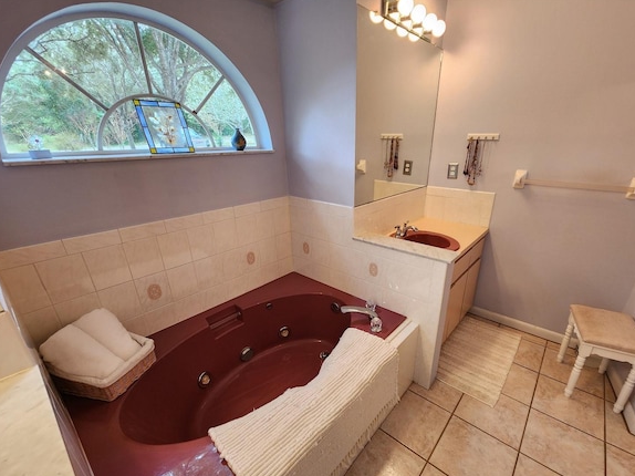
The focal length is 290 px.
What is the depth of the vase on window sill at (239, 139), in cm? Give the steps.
Edge pixels: (238, 128), (238, 151)
Real size ≈ 14.0 cm
Size in the image = 151 - 128 = 23 px
Distance from the camera = focal length · real size / size in the image = 290 · 14.0 / 23 = 176.5 cm
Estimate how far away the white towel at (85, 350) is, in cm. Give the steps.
Edge pixels: (50, 336), (105, 378)
Real size ≈ 28.9 cm
Size in the image = √((105 - 50)² + (378 - 336)²) = 69 px
Distance from the camera = focal length · real size / size in the image = 290 · 28.9 / 69 = 121.5 cm
